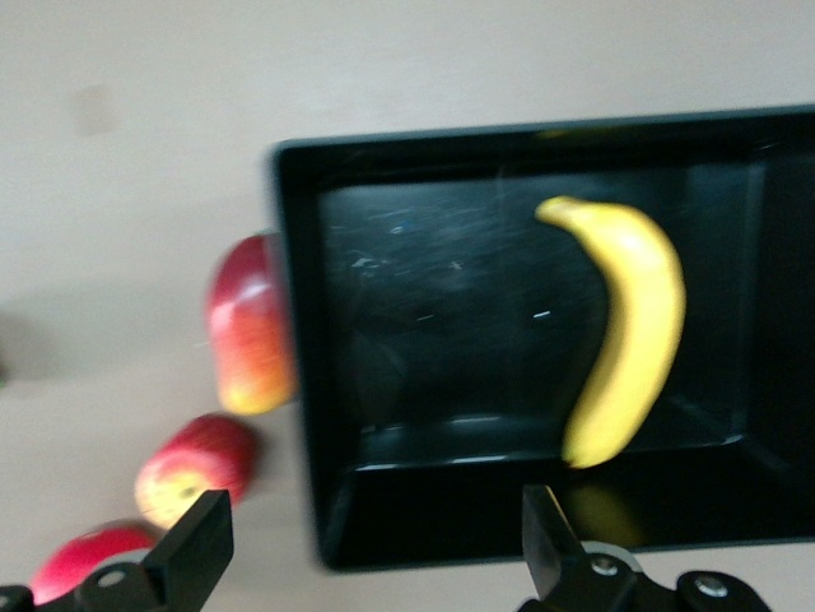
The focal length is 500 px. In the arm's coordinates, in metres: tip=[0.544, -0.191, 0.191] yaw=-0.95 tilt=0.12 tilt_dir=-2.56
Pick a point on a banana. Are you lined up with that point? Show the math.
Banana: at (629, 247)
Where the gripper would land: (398, 340)
Offset right in the image ≈ 0.149 m
Offset up in the image ≈ 0.067 m
Image right, in the arm's axes = (cos(yaw), sin(yaw)) = (cos(-0.95), sin(-0.95)) = (0.582, -0.813)
Image up, in the arm's axes = (-sin(yaw), cos(yaw)) = (0.813, 0.582)
Move = offset right × image right + offset up × image up = 0.149 × (0.582, -0.813) + 0.067 × (0.813, 0.582) = (0.141, -0.082) m
New position = tip + move = (0.544, -0.191) + (0.141, -0.082) = (0.685, -0.273) m
Distance to move = √(0.141² + (-0.082)²) = 0.163 m
Lined up (within 0.02 m)? 0.163 ≥ 0.02, so no
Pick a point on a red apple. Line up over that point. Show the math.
Red apple: at (71, 564)
Where the gripper would land: (398, 340)
Offset right in the image ≈ -0.225 m
Offset up in the image ≈ -0.139 m
Image right, in the arm's axes = (cos(yaw), sin(yaw)) = (cos(-0.95), sin(-0.95)) = (0.582, -0.813)
Image up, in the arm's axes = (-sin(yaw), cos(yaw)) = (0.813, 0.582)
Move = offset right × image right + offset up × image up = -0.225 × (0.582, -0.813) + (-0.139) × (0.813, 0.582) = (-0.244, 0.102) m
New position = tip + move = (0.544, -0.191) + (-0.244, 0.102) = (0.300, -0.089) m
Distance to move = √((-0.244)² + 0.102²) = 0.264 m
Lined up to begin with (within 0.02 m)? 0.264 ≥ 0.02, so no
